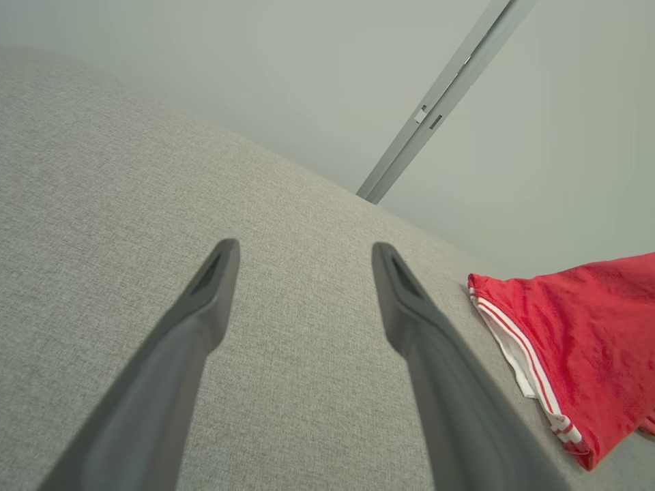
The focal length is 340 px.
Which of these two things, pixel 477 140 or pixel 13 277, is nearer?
pixel 13 277

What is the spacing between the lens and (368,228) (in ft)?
1.368

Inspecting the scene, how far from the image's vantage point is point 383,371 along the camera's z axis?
0.846ft

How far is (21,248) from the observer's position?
0.569 feet

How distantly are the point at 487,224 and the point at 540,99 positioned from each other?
30.7 centimetres

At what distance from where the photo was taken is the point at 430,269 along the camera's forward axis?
41.9cm

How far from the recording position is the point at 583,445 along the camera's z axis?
305mm

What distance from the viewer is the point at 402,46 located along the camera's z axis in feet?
2.091

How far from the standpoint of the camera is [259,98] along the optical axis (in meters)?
0.674

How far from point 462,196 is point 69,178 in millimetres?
811

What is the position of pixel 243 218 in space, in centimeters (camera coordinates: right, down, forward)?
(-7.6, -2.5, 29.6)

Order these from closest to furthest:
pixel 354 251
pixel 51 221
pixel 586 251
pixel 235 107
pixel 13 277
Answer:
pixel 13 277 < pixel 51 221 < pixel 354 251 < pixel 235 107 < pixel 586 251

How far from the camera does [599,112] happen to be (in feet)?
2.436

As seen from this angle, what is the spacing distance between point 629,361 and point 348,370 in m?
0.299

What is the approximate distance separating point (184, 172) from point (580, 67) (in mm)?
802

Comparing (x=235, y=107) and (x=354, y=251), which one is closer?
(x=354, y=251)

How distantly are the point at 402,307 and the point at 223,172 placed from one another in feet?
0.968

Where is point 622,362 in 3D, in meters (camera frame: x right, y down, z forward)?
(0.289, 0.115, 0.347)

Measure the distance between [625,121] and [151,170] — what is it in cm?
96.4

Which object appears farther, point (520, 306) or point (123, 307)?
point (520, 306)

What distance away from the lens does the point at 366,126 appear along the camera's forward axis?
28.61 inches

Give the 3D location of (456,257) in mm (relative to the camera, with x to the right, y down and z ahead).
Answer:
(190, 17, 516)

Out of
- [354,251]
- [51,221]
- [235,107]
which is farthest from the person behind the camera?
[235,107]
